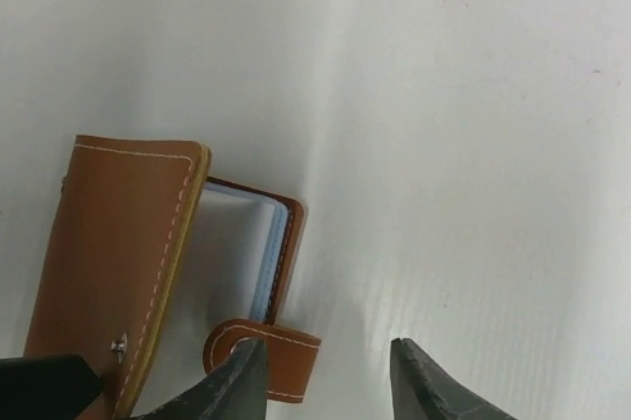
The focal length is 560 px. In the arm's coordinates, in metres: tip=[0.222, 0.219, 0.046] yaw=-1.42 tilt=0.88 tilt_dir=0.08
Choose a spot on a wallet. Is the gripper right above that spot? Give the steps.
Wallet: pixel (137, 182)
Going straight down, the gripper lands at: (319, 334)
Offset right in the image ≈ -0.047 m
Offset up in the image ≈ 0.042 m
Image right, in the arm's axes = (cos(yaw), sin(yaw)) = (cos(-1.42), sin(-1.42)) = (0.150, -0.989)
Image up, in the arm's axes = (-sin(yaw), cos(yaw)) = (0.989, 0.150)
Move = offset right · image right + offset up · image up = -0.047 · (0.150, -0.989) + 0.042 · (0.989, 0.150) = (0.034, 0.053) m
Goal = tip + move = (0.222, 0.219) + (0.034, 0.053) = (0.256, 0.272) m
Length of the move = √(0.034² + 0.053²) = 0.063 m
Lined up (within 0.02 m)? 0.063 ≥ 0.02, so no
